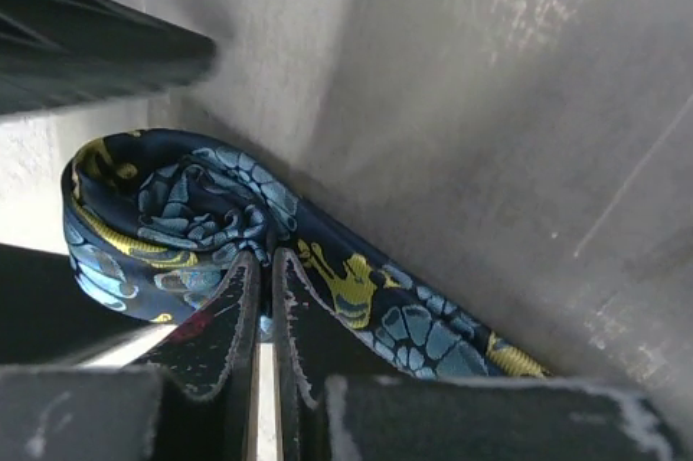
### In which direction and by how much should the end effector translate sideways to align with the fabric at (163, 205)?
2.8 centimetres left.

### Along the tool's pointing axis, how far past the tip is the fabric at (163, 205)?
About 1.2 centimetres.

